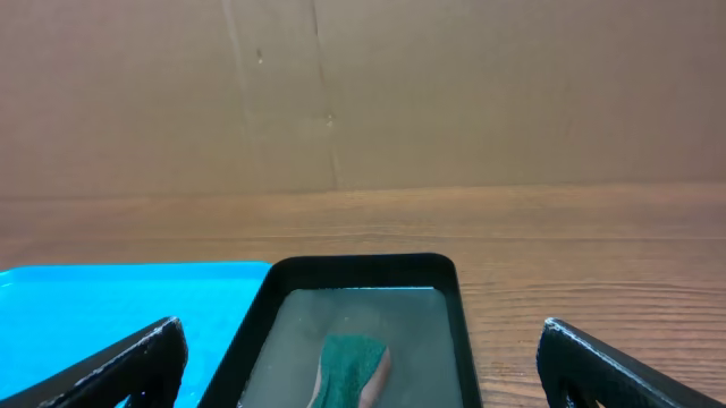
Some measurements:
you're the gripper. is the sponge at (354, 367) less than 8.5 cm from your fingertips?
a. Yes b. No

b.

